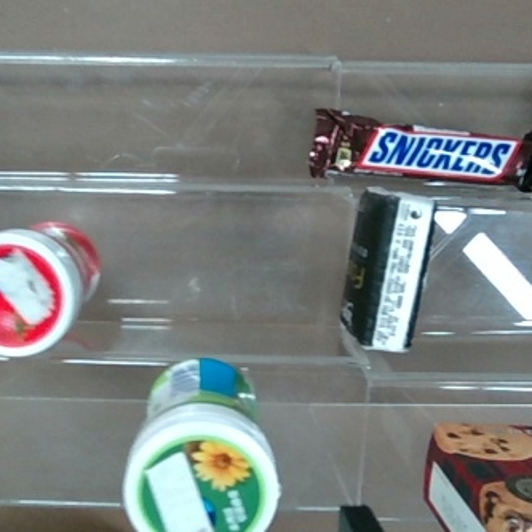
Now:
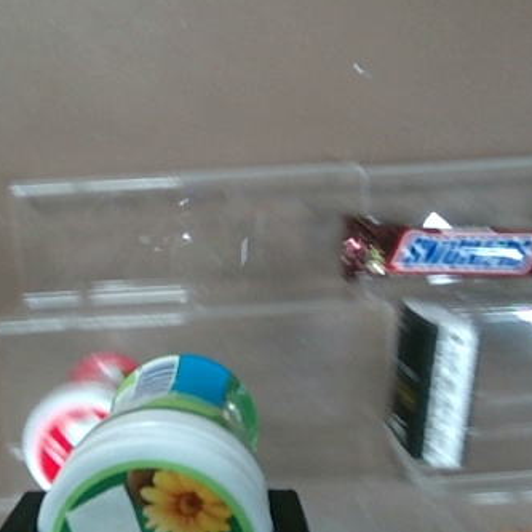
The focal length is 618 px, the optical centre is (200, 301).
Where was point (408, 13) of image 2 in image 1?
out of view
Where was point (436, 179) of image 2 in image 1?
[417, 81]
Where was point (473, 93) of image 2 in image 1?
out of view
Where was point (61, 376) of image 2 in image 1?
hidden
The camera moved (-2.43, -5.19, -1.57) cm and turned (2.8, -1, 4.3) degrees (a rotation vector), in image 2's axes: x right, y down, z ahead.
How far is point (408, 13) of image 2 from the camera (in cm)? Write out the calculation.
Match in image 1: out of view, so can't triangulate
Estimated depth ≈ 41.0 cm
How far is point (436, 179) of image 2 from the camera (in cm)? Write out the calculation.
Match in image 1: (417, 81)
Lens distortion: small
Corrected for the turn = (417, 81) rotated by (-2.8, 1, -4.3) degrees = (410, 97)
Parallax in y = 97 - 179 = -82 px
Pixels from centre = 97 - 301 = -204 px
Depth = (focal length * move down - pixels from centre * move ahead) / parallax = (618 * (-5.19) - (-204) * (-1.57)) / (-82) = (-3207.42 - 320.28) / (-82) = -3527.7 / (-82) = 43.0 cm
